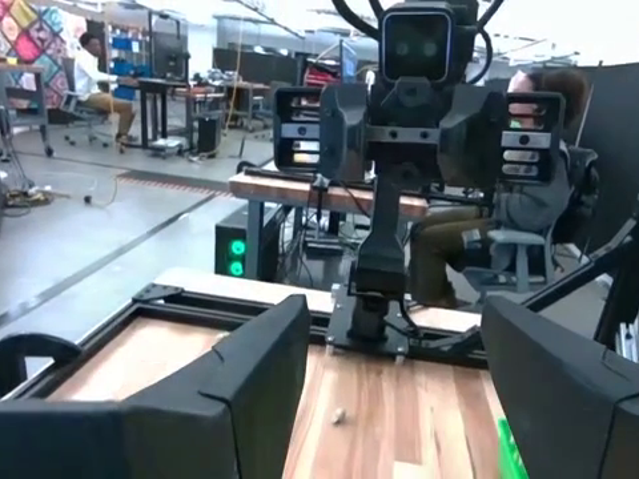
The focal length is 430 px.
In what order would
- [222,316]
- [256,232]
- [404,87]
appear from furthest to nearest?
[256,232] → [222,316] → [404,87]

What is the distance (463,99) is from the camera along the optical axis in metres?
0.248

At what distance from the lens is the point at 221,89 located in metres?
5.656

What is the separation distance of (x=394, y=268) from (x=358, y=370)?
159mm

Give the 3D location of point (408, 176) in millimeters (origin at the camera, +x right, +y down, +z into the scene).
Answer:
(61, -44, 294)

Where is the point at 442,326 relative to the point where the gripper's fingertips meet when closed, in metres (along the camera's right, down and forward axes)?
(0.197, 0.134, 0.636)

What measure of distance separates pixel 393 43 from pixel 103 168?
5608 mm

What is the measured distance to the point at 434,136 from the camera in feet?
0.898

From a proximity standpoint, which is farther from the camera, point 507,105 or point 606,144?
point 606,144

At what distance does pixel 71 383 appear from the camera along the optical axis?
558mm

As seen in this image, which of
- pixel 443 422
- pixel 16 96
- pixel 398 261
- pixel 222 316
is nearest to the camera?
pixel 443 422

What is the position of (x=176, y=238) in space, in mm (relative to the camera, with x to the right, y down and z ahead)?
(-1076, -5, 3392)

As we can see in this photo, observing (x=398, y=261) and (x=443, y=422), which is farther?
(x=398, y=261)

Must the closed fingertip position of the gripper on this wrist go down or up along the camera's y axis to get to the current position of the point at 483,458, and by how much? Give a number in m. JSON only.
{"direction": "down", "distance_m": 0.235}

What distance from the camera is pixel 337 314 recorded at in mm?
720

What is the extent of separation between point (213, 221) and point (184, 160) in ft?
7.799

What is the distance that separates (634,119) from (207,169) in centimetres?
454.3

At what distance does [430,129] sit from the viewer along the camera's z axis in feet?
0.902

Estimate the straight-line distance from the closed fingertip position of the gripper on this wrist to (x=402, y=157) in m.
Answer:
0.197

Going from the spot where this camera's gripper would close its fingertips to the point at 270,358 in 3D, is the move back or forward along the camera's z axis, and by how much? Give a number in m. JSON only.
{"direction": "back", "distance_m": 0.034}

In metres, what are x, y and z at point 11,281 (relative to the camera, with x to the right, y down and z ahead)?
(-1.718, 0.236, 2.575)

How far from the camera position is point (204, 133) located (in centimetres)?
587.0

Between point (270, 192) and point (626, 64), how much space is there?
3.316 metres

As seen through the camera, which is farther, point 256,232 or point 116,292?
point 116,292

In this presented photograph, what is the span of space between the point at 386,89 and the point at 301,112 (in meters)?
0.061

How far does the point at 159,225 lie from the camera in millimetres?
3644

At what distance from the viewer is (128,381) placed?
22.45 inches
